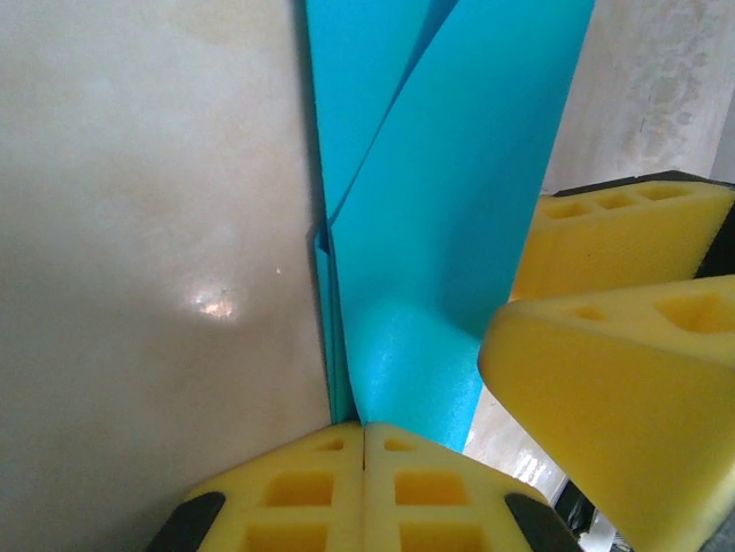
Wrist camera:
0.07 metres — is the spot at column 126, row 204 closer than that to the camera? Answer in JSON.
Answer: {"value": true}
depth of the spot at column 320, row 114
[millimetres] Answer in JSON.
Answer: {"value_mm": 63}
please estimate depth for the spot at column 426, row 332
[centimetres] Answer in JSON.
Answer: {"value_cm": 9.4}
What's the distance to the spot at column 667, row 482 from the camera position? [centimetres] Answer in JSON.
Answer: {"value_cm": 5.9}
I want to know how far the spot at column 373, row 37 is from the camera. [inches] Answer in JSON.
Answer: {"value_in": 2.5}
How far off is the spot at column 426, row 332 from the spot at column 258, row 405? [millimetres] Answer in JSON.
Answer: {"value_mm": 38}
